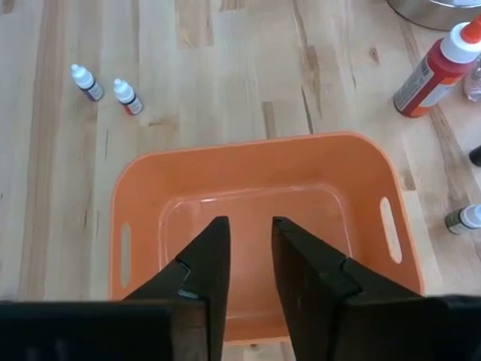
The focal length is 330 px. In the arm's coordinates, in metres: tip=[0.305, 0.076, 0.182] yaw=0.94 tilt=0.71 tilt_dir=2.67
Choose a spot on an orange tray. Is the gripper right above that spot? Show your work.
Orange tray: at (318, 179)
Spot straight below the gripper: (267, 272)
Error right in the picture: about 0.050 m
Error up in the picture: about 0.081 m
Picture right, in the arm's axes = (cos(yaw), sin(yaw)) = (cos(0.94), sin(0.94)) = (0.590, 0.808)
Picture up, in the arm's axes = (-sin(yaw), cos(yaw)) = (-0.808, 0.590)
Move = error right * picture right + error up * picture up = 0.050 * (0.590, 0.808) + 0.081 * (-0.808, 0.590) = (-0.036, 0.088) m
Target = tip + move = (0.305, 0.076) + (-0.036, 0.088) = (0.269, 0.164) m
Length of the move = sqrt((-0.036)^2 + 0.088^2) = 0.095 m
Lined up (within 0.02 m)? 0.095 >= 0.02, so no
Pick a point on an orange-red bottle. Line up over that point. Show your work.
Orange-red bottle: at (446, 64)
Spot straight below the gripper: (267, 272)
Error right in the picture: about 0.149 m
Error up in the picture: about 0.152 m
Picture right, in the arm's axes = (cos(yaw), sin(yaw)) = (cos(0.94), sin(0.94)) = (0.590, 0.808)
Picture up, in the arm's axes = (-sin(yaw), cos(yaw)) = (-0.808, 0.590)
Move = error right * picture right + error up * picture up = 0.149 * (0.590, 0.808) + 0.152 * (-0.808, 0.590) = (-0.035, 0.210) m
Target = tip + move = (0.305, 0.076) + (-0.035, 0.210) = (0.270, 0.286) m
Length of the move = sqrt((-0.035)^2 + 0.210^2) = 0.213 m
Already lined up (within 0.02 m)? 0.213 >= 0.02, so no
